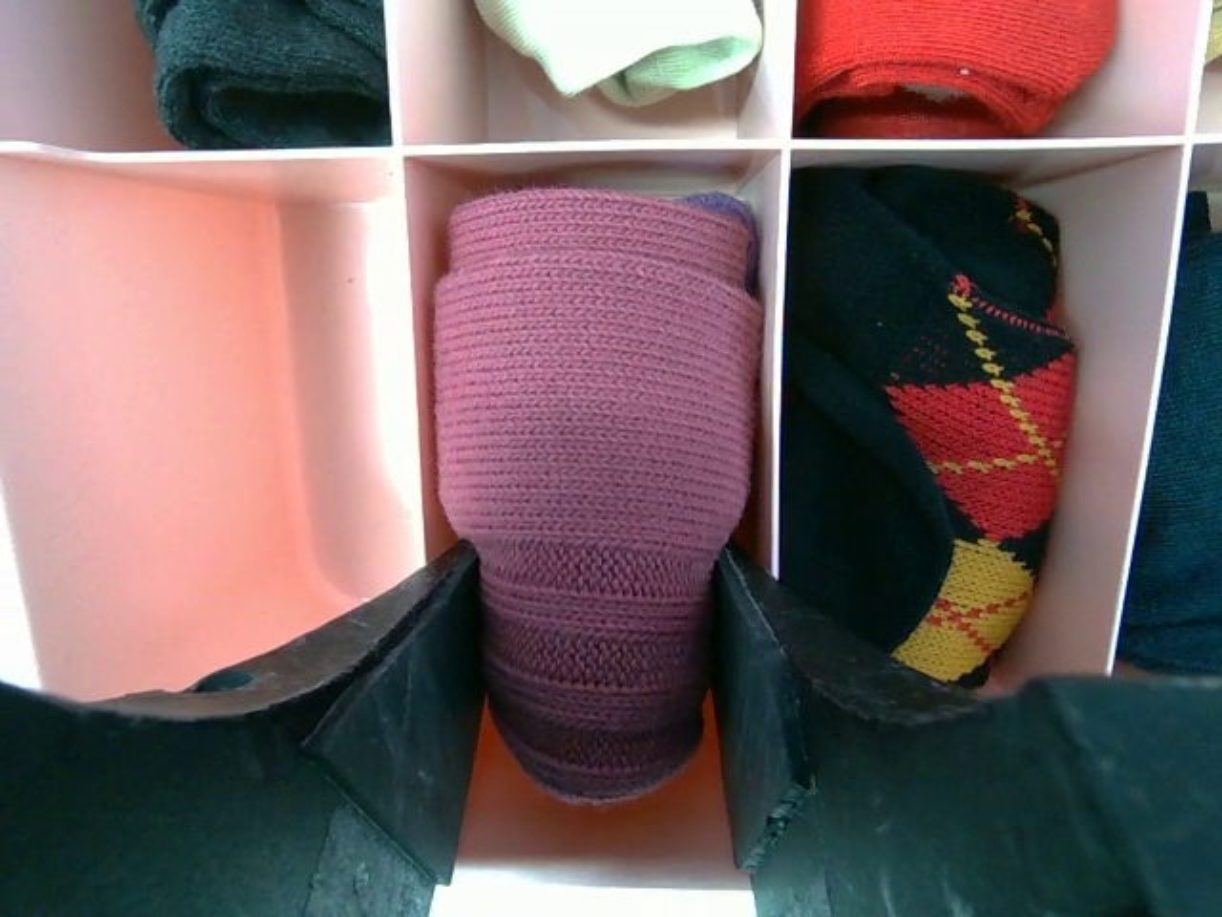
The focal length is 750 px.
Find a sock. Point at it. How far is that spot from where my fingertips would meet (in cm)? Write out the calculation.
Where the fingertips would meet: pixel (599, 548), depth ≈ 14.9 cm
Sock: pixel (600, 325), depth ≈ 11.3 cm
Forward = object depth − fingertip depth = 11.3 − 14.9 = -3.6 cm
Right of the fingertips ≈ 0.1 cm
Down from the fingertips ≈ -3.8 cm
Distance = √(forward² + right² + down²) = √((-3.6)² + 0.1² + (-3.8)²) = 5.2 cm
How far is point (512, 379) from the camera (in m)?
0.115
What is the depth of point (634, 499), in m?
0.114
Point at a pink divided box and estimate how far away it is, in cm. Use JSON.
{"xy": [218, 469], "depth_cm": 17.6}
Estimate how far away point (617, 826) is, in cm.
13.7
